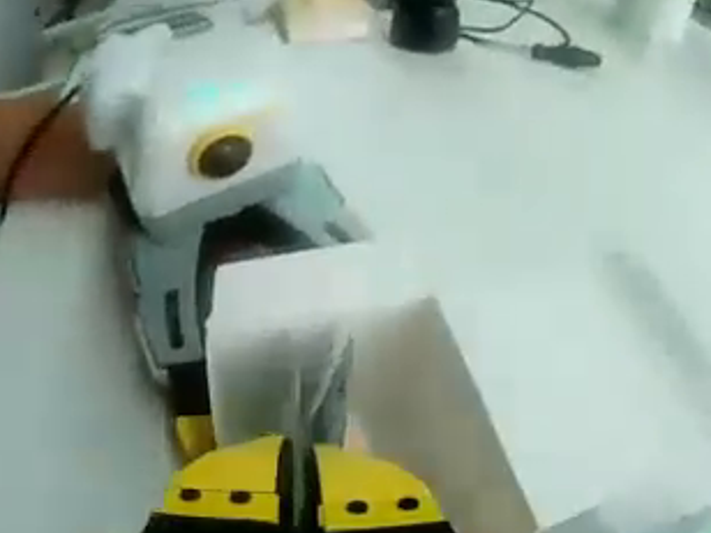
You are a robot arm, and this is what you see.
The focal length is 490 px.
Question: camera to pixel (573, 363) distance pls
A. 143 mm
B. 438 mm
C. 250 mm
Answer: A

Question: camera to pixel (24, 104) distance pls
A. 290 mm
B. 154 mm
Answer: A

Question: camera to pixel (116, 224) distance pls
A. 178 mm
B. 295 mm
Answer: B

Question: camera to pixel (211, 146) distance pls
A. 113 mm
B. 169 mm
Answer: B

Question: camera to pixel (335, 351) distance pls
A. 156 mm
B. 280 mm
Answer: A

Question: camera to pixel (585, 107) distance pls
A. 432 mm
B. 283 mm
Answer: A

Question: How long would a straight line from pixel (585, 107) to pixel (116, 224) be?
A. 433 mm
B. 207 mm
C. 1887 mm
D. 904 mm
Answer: A

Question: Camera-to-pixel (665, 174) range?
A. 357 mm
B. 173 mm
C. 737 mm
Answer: A

